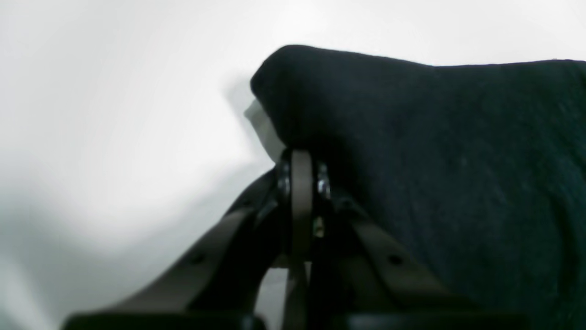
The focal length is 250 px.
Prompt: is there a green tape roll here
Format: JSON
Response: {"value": false}

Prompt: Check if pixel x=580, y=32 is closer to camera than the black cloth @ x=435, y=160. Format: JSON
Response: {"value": false}

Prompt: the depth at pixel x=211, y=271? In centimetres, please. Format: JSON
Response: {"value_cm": 5.9}

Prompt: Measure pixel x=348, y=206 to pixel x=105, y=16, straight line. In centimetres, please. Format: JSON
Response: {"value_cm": 14.7}

